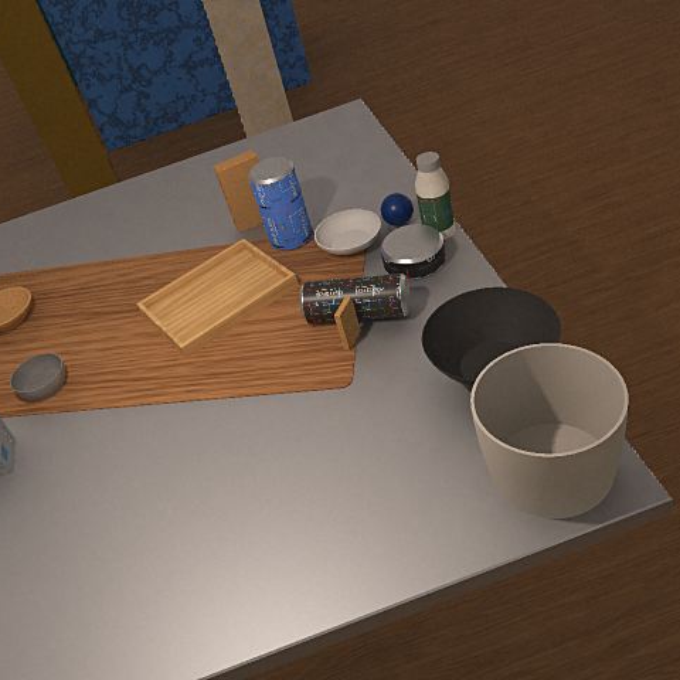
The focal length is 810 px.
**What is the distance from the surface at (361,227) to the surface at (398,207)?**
about 67 mm

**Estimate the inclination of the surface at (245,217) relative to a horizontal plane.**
about 90 deg

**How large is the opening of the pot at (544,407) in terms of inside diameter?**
about 132 mm

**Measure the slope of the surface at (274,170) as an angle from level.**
about 2 deg

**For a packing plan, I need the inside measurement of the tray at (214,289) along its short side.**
about 126 mm

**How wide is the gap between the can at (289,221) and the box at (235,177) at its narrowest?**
about 41 mm

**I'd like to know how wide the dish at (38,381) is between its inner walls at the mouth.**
about 69 mm

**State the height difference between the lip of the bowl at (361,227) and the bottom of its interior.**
about 21 mm

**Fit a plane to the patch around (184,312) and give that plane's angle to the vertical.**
about 90 deg

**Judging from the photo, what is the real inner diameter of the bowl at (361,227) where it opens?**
about 92 mm

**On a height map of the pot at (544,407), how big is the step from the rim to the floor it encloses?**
about 104 mm

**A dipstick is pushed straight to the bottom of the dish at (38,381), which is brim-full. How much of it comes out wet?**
about 23 mm

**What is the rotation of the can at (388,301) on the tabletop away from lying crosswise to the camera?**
about 7 deg

